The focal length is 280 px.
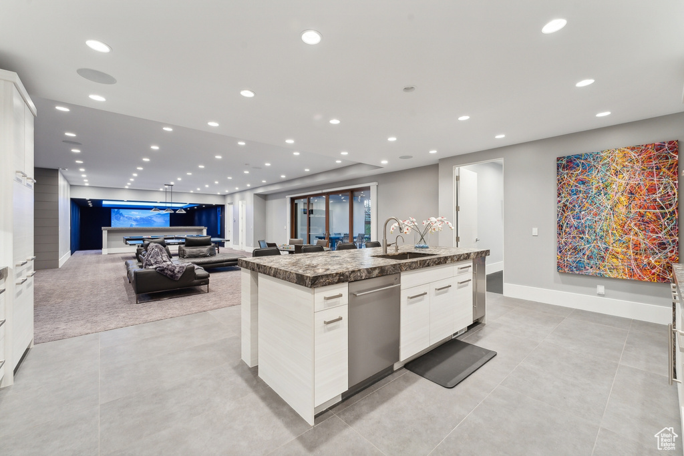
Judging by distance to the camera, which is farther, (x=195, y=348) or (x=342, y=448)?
(x=195, y=348)

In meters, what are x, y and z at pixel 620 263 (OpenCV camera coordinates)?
(3.68, 0.47, 3.66)

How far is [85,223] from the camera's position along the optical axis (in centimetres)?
1519

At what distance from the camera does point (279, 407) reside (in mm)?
1881

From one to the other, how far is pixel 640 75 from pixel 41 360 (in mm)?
5992

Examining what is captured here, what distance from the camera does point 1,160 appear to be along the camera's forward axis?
210 centimetres

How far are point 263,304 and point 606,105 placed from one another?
420cm

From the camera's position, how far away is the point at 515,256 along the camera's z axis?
4.66 meters

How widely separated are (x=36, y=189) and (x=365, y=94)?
967cm

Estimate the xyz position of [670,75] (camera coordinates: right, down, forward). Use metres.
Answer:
(2.95, -1.37, 2.48)

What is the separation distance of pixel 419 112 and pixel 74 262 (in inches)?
449

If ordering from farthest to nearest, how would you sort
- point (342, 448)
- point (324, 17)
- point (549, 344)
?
point (549, 344) > point (324, 17) > point (342, 448)

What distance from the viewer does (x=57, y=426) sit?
170 centimetres

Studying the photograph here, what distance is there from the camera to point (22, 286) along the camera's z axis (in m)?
2.41

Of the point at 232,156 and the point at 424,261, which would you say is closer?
the point at 424,261

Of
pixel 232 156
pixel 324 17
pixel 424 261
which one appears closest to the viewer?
pixel 324 17

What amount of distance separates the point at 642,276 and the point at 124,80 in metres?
6.25

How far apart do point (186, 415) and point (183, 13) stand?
8.44 ft

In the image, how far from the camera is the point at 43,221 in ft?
24.0

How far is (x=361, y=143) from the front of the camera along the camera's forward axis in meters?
4.70

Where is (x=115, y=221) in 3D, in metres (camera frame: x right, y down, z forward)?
(-13.07, -0.39, 15.97)

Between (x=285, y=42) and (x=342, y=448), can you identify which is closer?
(x=342, y=448)

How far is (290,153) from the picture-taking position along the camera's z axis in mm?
5973
